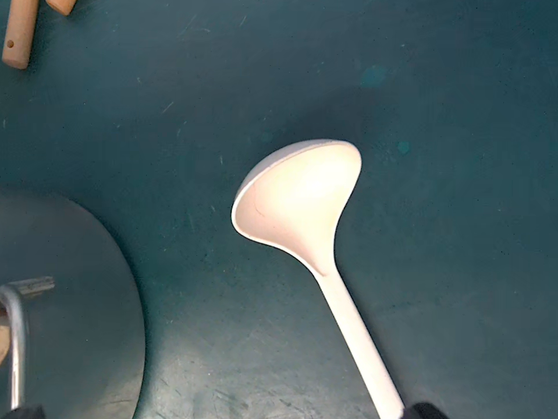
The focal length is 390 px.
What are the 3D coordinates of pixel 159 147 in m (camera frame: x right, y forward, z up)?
(-0.106, 0.328, 0.051)

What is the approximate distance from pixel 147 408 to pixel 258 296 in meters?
0.13

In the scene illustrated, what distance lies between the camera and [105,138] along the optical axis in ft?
1.10

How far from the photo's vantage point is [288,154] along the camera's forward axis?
0.25 meters

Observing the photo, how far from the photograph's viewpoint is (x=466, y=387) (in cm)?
28.1

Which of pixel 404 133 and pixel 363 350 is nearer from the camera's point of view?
pixel 363 350

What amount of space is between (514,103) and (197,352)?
28.1 cm

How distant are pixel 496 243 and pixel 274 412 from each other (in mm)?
188

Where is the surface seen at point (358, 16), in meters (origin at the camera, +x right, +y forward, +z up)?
(0.058, 0.322, 0.139)

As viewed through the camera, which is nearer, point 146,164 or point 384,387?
point 384,387

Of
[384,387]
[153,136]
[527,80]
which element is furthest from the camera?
[153,136]

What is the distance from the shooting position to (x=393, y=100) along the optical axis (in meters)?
0.31

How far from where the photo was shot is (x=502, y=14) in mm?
309

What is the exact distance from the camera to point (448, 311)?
28.8cm

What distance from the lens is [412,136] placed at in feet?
1.00

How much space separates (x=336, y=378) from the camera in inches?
11.44

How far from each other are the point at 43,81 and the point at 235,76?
7.64 inches

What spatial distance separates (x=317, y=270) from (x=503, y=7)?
21.5cm

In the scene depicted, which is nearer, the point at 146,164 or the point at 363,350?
the point at 363,350

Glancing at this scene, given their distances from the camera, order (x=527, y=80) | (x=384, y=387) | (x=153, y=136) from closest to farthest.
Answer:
1. (x=384, y=387)
2. (x=527, y=80)
3. (x=153, y=136)

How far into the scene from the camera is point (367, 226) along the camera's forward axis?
11.87 inches

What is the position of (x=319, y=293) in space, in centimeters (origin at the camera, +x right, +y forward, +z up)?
(2.7, 29.9, -5.8)

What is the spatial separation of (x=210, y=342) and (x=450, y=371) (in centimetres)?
16.8
